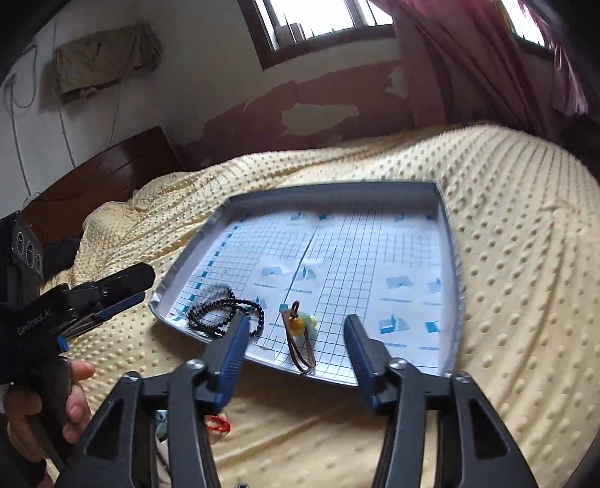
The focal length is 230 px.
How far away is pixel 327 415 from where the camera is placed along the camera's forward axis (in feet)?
0.471

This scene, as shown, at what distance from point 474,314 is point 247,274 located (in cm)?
25.5

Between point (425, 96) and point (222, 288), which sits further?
point (425, 96)

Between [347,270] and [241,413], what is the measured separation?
175mm

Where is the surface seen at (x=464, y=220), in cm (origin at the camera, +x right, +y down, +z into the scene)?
(19.8, -4.8, 21.6)

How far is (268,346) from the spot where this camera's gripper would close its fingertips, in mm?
98

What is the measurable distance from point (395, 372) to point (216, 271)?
28.4 cm

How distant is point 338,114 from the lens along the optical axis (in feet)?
2.816

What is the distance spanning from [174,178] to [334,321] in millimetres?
903

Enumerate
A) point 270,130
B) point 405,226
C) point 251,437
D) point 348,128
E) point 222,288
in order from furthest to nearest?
point 270,130 > point 348,128 > point 222,288 > point 405,226 > point 251,437

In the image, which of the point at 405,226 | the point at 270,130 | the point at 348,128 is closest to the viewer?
the point at 405,226

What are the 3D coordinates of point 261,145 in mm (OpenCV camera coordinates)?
(-184, -617, 1116)

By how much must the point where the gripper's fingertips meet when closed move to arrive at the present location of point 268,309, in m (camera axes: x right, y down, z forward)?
(-0.030, 0.015, 0.111)

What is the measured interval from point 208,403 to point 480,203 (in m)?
0.321

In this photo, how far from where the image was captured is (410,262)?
0.220 m

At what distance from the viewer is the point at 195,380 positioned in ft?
0.220

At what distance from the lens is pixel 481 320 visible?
0.145 m

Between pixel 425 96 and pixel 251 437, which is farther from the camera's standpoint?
pixel 425 96

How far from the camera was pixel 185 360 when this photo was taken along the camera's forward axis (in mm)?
216

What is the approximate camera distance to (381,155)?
0.606 meters

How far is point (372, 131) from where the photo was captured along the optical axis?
33.29 inches

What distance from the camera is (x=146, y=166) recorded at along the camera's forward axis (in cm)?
113.6

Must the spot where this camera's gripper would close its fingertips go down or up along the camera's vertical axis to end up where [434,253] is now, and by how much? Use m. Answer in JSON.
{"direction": "up", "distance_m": 0.045}

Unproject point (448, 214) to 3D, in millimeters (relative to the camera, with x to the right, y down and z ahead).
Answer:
(159, -50, 201)

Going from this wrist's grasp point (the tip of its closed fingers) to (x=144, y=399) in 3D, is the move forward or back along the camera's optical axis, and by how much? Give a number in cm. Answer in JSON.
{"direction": "back", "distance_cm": 7.2}

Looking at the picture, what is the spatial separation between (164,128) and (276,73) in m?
0.943

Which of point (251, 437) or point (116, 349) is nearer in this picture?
point (251, 437)
